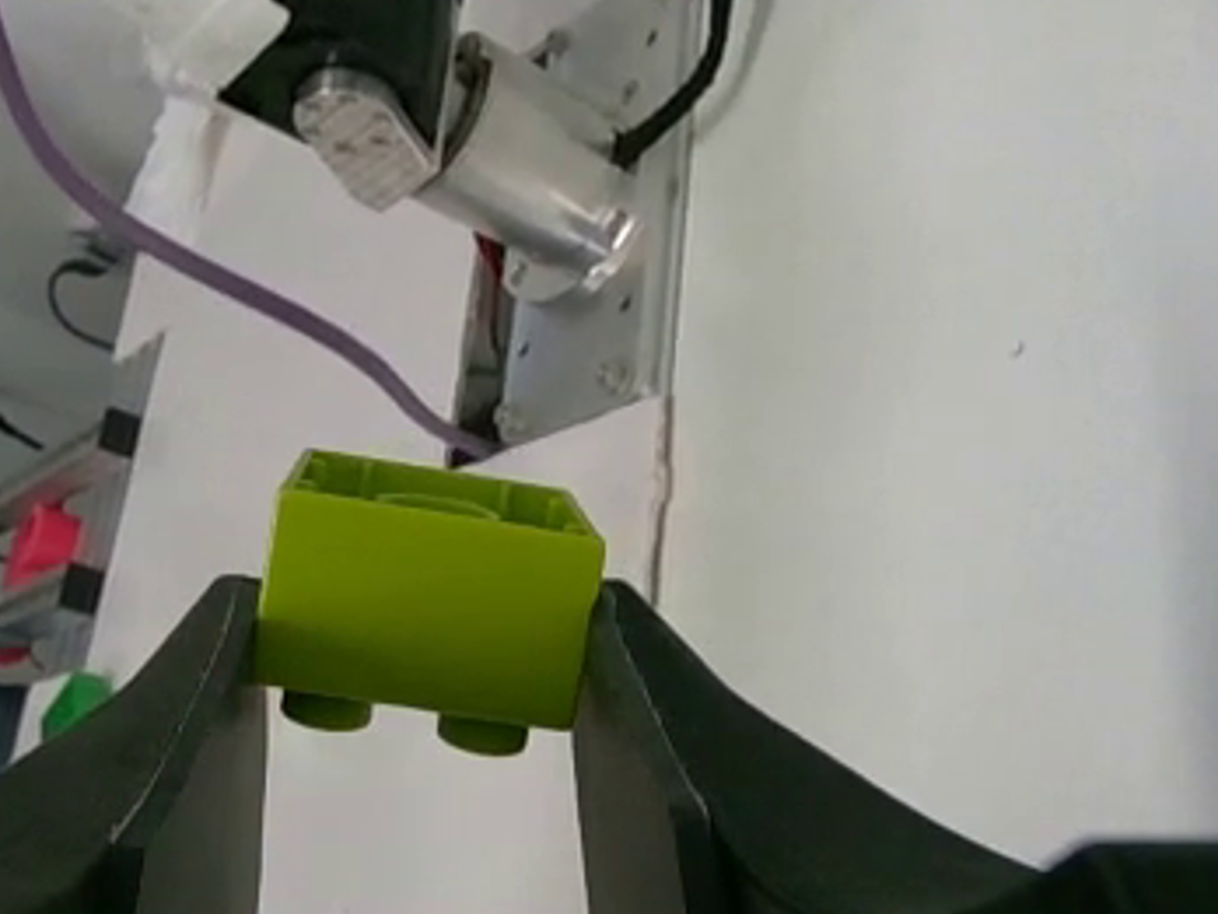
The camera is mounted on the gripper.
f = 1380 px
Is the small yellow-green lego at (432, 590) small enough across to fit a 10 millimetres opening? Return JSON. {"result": false}
